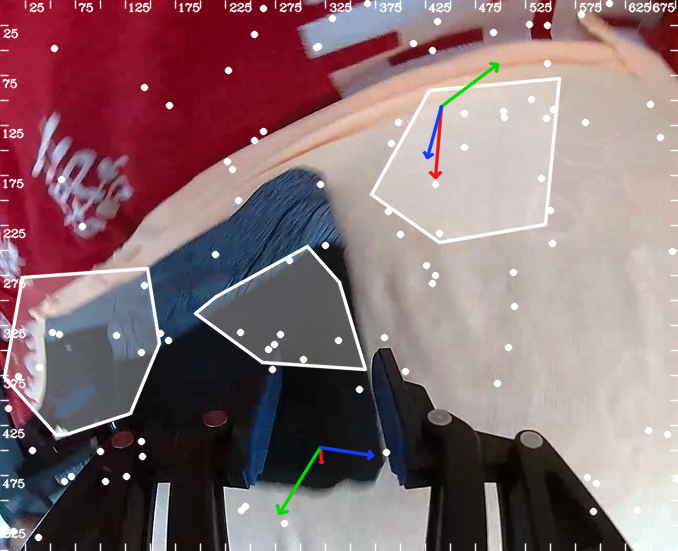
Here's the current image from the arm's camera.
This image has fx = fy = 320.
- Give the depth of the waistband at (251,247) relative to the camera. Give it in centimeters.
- Depth: 23.5 cm.
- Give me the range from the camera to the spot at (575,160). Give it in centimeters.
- It's 15.8 cm away.
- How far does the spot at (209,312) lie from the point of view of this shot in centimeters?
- Approximately 24.1 cm.
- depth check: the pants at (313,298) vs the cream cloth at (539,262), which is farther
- That's the pants.
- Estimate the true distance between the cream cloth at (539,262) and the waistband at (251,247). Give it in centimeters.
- Close to 20.0 cm.
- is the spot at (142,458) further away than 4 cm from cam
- yep
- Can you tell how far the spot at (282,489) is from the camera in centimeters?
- It's 20.2 cm away.
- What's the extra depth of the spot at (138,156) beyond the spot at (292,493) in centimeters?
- Approximately 4.0 cm.
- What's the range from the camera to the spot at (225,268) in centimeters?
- The depth is 24.3 cm.
